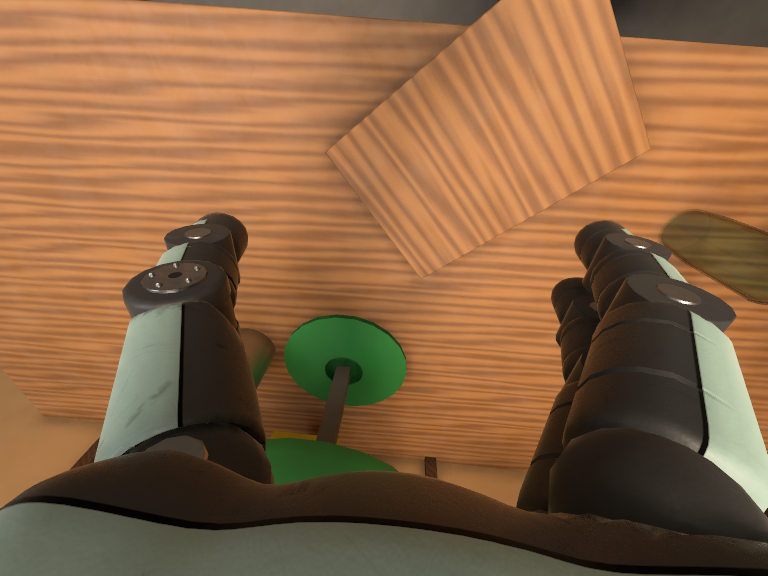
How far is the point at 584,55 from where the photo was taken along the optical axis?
0.333 metres

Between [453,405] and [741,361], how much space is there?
1.770 feet

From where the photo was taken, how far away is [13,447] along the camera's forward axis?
773 millimetres

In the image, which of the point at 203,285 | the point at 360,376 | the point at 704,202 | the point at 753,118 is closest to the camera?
the point at 203,285

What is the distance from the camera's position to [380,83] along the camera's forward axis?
0.376m

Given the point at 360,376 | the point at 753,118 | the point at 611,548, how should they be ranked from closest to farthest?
the point at 611,548, the point at 753,118, the point at 360,376

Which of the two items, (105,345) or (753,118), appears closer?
(753,118)

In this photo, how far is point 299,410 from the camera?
743 mm

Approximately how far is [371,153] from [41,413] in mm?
1164

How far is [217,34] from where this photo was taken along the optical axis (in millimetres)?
362

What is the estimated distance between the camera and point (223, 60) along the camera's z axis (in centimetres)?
37.5

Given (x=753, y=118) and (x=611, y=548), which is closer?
(x=611, y=548)

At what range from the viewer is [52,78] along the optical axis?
400mm

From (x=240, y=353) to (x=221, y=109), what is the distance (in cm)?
45.3

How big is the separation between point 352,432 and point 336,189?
61.3cm

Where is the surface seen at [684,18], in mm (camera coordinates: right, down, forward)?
(918, -824, 919)

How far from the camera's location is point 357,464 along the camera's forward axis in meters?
0.325

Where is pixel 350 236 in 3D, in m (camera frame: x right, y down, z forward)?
(-0.054, -0.083, 0.487)

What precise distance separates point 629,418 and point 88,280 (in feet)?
2.640

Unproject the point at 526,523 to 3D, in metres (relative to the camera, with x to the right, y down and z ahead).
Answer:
(0.016, 0.026, 0.033)

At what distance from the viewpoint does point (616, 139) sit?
1.223 feet

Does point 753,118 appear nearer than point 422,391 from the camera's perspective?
Yes

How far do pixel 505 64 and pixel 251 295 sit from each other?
0.522 metres
